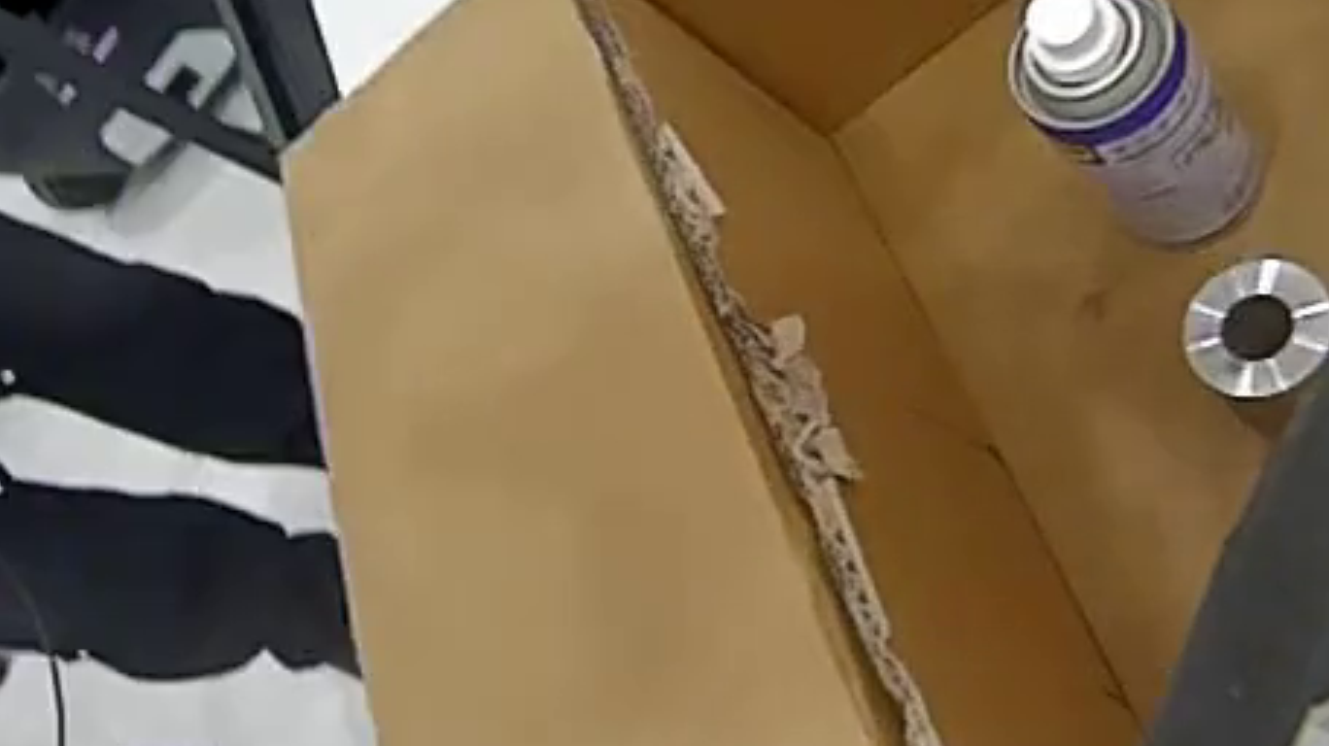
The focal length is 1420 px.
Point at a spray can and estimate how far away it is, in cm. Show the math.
Location: (1123, 118)
Opposite edges: (1078, 162), (1199, 48)
Apparent size = √((1199 − 1078)² + (162 − 48)²) = 166 px
Physical size ≈ 4.3 cm
Depth = focal length × physical size ÷ apparent size = 1420 × 4.3 ÷ 166 = 36.8 cm
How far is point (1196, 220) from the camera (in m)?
0.420
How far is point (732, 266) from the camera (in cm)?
36.7
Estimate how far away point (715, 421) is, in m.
0.329
